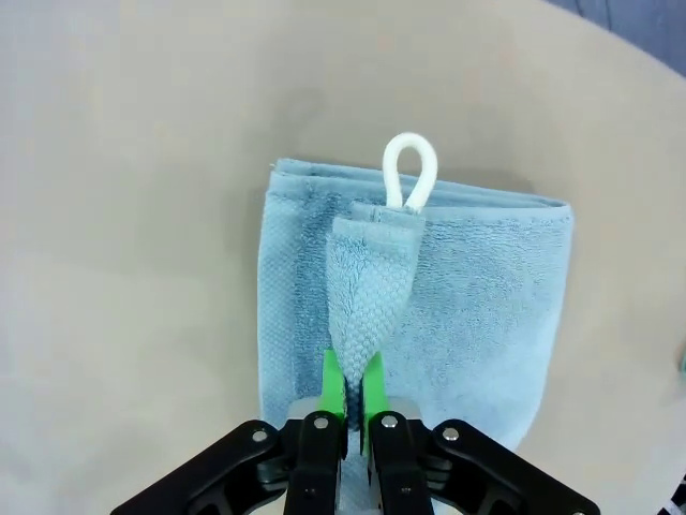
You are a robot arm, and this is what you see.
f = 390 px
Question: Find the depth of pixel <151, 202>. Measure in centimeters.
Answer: 17.8

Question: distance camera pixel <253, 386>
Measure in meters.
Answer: 0.211

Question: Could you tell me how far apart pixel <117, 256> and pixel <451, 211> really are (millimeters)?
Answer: 170

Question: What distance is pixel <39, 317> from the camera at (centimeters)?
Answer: 18.0

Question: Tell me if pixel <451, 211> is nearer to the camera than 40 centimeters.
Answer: Yes.

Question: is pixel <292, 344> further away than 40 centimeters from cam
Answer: No.

